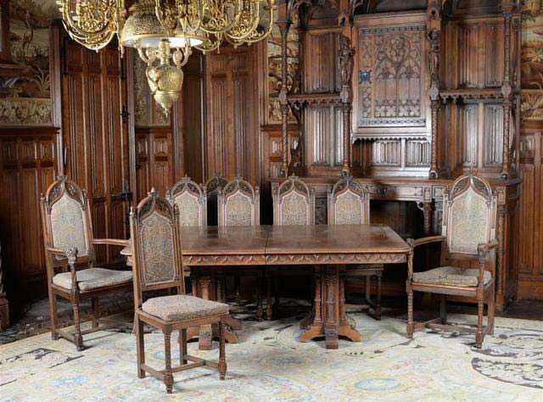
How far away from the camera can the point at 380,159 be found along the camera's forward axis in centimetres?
743

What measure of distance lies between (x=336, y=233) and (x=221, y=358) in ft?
5.09

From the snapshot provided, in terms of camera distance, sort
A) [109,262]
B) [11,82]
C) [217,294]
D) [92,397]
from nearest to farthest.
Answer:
[92,397]
[217,294]
[11,82]
[109,262]

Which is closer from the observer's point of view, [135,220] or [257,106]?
[135,220]

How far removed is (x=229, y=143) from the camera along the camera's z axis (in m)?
8.47

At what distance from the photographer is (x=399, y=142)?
7.28 meters

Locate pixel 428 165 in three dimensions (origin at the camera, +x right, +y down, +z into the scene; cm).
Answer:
(152, -34, 715)

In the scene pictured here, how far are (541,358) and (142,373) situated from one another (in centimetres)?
270

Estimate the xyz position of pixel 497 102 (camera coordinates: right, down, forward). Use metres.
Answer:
(2.10, -0.92, 6.84)

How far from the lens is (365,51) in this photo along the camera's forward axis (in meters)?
7.10

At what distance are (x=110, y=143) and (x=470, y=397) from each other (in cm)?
497

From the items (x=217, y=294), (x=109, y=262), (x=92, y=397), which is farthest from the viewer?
(x=109, y=262)

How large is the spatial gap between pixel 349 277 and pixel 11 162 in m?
3.38

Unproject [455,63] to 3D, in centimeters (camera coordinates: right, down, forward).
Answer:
(174, -130, 695)

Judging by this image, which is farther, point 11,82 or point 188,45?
point 11,82

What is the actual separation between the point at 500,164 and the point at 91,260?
380cm

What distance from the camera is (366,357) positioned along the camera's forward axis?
5.13 metres

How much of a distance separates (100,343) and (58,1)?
2536mm

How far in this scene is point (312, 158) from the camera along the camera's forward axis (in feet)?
25.1

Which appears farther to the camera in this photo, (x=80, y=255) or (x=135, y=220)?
(x=80, y=255)

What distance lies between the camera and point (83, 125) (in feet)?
24.8

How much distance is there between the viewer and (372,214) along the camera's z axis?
24.3ft

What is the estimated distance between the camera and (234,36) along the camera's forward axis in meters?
4.96
